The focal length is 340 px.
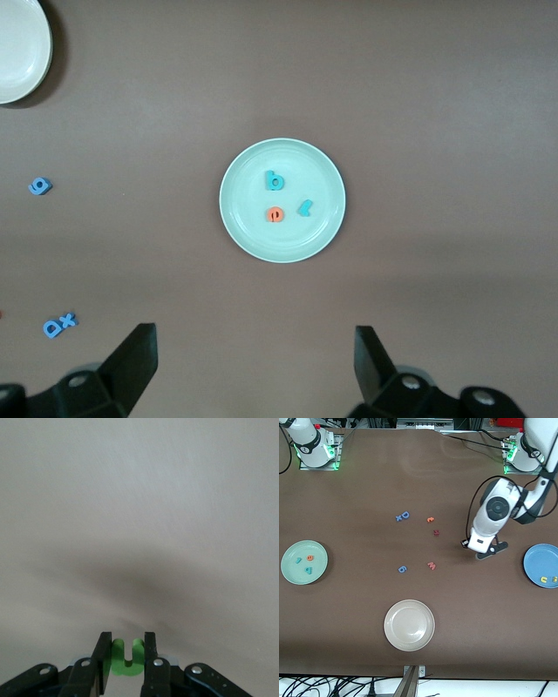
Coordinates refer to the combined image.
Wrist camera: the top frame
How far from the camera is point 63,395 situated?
99 mm

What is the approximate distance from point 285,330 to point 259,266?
0.399 ft

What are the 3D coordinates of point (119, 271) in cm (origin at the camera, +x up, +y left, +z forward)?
(-10.9, 28.4, 59.1)

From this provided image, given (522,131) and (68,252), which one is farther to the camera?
(68,252)

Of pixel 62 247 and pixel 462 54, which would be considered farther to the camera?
pixel 62 247

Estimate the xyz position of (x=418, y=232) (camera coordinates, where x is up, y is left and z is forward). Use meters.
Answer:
(-0.035, -0.223, 0.548)

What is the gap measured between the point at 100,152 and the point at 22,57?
0.627 feet

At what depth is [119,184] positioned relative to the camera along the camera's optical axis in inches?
22.39

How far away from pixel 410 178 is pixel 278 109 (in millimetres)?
236

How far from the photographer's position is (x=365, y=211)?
54.9 cm

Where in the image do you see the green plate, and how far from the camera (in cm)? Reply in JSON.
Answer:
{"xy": [283, 247], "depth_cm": 55.6}

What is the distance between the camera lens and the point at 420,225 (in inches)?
21.51

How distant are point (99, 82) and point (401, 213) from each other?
21.14 inches

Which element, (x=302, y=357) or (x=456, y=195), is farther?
(x=302, y=357)

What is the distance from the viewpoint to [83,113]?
556 mm

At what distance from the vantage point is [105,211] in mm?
577

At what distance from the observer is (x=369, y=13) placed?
1.669ft

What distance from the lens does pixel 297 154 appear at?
0.534 meters
